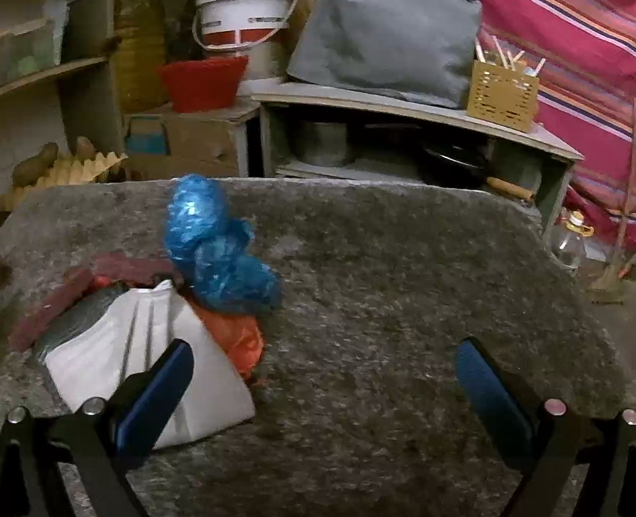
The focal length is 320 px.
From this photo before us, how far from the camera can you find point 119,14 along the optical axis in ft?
1.658

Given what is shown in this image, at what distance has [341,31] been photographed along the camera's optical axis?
2.098ft

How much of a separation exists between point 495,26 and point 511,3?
110 millimetres

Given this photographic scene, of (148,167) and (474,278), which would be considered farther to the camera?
(148,167)

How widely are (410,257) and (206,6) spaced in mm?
918

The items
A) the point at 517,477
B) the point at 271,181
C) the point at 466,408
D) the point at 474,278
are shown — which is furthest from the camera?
the point at 271,181

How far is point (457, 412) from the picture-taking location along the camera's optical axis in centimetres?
15.8

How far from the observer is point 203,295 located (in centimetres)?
15.6

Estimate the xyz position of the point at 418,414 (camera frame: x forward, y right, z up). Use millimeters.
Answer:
(159, 57, -89)

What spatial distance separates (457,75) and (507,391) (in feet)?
2.389

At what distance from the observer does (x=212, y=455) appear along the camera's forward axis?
0.137m

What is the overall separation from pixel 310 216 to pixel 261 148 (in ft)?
1.633

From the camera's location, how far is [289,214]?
0.319 m

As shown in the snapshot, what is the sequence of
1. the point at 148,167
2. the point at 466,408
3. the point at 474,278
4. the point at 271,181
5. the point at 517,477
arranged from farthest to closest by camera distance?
the point at 148,167
the point at 271,181
the point at 474,278
the point at 466,408
the point at 517,477

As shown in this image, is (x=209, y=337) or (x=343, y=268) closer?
(x=209, y=337)

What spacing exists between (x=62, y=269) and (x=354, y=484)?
0.308 m

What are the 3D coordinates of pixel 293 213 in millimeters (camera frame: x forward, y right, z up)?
(321, -25, 46)

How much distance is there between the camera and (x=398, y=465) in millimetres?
136

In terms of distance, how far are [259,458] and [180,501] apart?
0.163 ft

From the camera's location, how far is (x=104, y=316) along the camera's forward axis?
13.7cm

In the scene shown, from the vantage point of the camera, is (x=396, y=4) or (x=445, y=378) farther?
(x=396, y=4)

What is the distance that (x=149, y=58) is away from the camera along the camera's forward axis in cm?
67.6

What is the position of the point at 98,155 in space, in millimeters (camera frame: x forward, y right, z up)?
(643, -565, 256)
